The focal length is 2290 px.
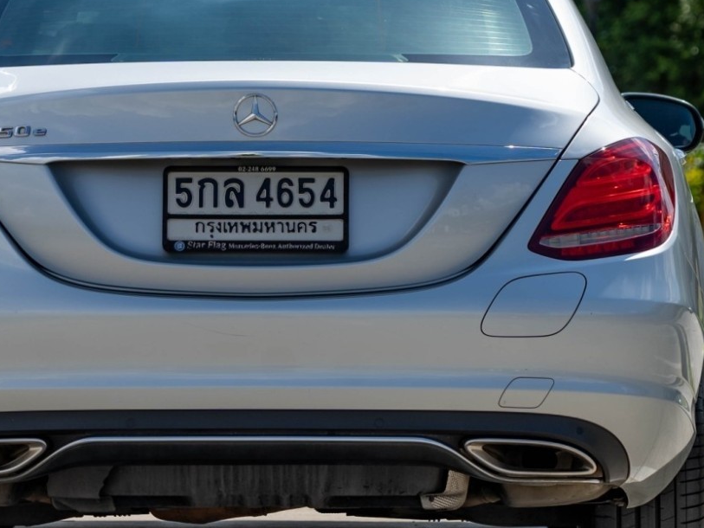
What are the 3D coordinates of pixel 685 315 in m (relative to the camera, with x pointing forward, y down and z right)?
(5.01, 0.11, 0.72)

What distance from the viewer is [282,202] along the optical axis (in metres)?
4.80

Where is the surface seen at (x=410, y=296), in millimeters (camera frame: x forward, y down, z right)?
(4767, 67, 122)

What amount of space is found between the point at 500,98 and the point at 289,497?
97 cm

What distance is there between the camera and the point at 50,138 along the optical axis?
4.82 meters

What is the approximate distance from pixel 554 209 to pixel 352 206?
16.9 inches

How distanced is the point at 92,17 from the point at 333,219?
0.95m

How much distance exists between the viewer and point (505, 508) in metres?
5.16

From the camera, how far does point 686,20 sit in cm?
5046

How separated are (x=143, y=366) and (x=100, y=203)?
0.36 m

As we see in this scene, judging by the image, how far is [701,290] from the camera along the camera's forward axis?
5.28 metres

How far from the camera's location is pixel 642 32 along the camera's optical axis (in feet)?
165

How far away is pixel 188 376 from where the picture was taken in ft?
15.6

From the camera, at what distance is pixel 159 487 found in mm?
4943

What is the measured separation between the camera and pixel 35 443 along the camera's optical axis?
481 centimetres

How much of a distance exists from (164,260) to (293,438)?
0.46 meters

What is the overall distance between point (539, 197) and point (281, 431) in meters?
0.73

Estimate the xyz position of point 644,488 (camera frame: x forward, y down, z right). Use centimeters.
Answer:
(509, 49, 64)
